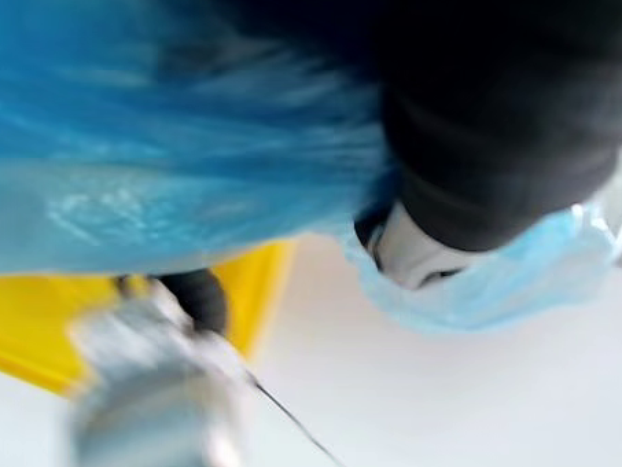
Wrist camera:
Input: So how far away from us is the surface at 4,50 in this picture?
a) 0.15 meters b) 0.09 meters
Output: b
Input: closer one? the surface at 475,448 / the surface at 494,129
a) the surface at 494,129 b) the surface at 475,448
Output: a
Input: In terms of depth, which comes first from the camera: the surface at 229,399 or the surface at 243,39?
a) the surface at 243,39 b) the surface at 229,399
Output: a
